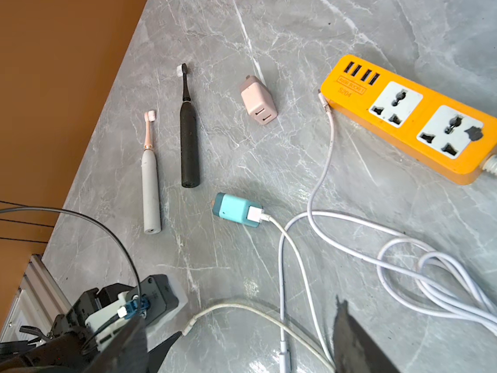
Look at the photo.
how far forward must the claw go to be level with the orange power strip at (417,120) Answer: approximately 185 mm
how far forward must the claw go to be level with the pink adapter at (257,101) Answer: approximately 292 mm
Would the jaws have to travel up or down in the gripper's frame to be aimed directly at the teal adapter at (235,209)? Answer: down
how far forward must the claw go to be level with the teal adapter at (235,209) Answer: approximately 225 mm
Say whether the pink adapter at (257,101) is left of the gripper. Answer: no
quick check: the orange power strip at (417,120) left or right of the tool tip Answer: right
